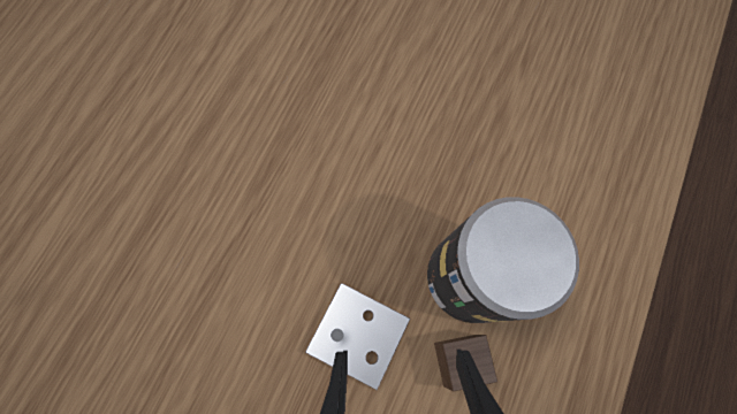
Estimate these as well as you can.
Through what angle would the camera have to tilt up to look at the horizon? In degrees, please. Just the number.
74
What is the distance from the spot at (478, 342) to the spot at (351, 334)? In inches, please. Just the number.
4
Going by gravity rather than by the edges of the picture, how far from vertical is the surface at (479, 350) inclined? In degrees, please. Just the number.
90
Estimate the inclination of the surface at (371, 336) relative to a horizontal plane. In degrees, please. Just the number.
0
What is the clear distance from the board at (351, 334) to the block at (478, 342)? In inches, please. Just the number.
1
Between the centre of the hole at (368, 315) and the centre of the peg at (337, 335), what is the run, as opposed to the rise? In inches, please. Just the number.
1
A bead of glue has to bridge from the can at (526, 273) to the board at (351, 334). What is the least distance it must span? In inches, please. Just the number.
1
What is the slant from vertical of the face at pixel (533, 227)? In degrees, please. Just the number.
90
